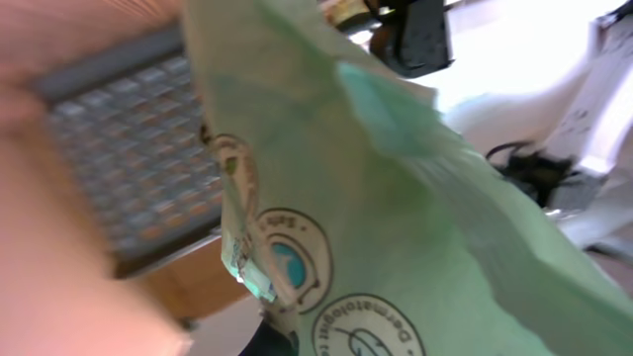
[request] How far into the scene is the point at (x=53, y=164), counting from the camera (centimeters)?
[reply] 81.1 centimeters
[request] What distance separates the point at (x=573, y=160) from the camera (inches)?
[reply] 15.4 inches
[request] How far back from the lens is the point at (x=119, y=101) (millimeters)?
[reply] 406 millimeters
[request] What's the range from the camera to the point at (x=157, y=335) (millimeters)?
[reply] 967 millimeters
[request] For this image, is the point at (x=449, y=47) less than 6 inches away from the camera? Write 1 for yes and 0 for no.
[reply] 0
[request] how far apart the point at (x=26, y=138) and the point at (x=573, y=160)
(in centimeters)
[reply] 109.2 centimeters
